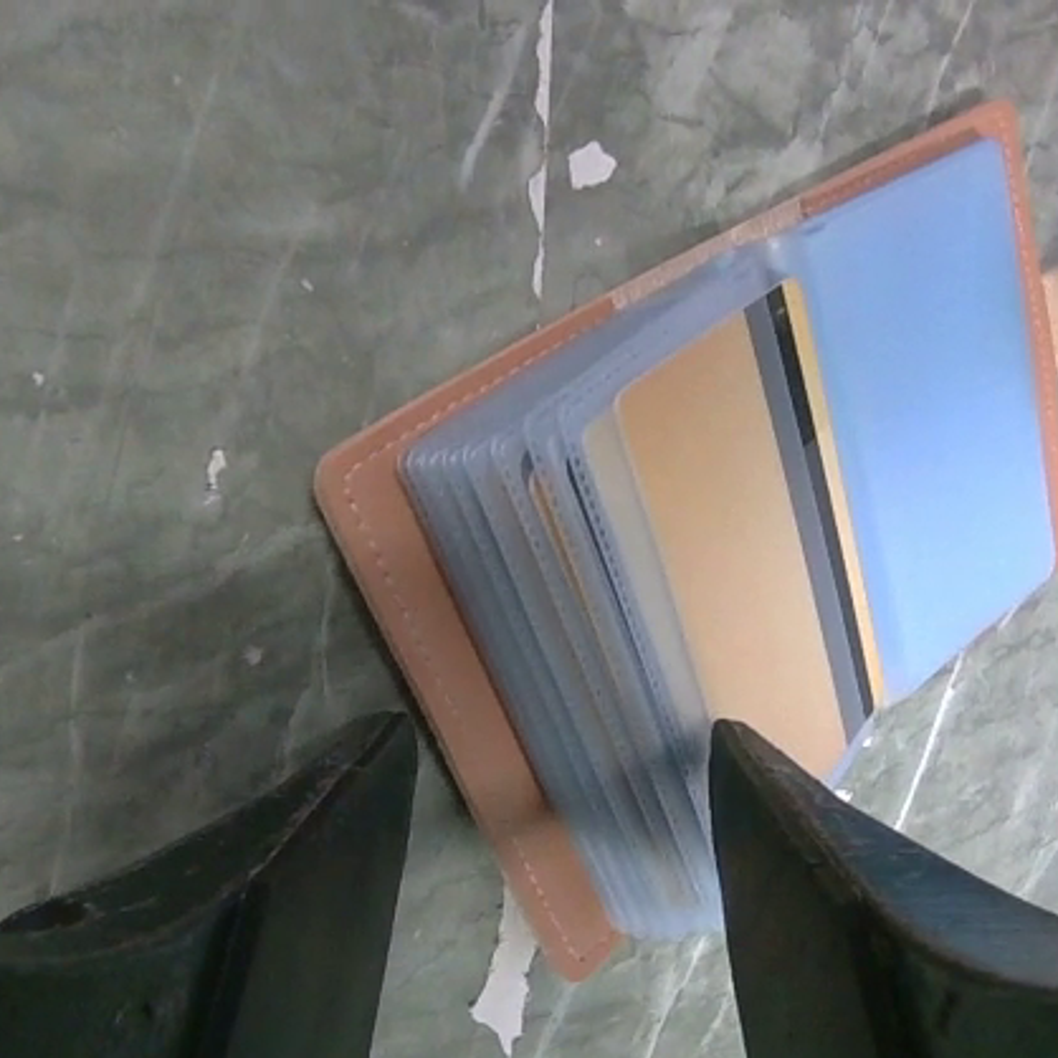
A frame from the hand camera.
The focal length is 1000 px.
the card holder at (763, 482) span across - 90 mm
estimated depth of the card holder at (763, 482) - 159 mm
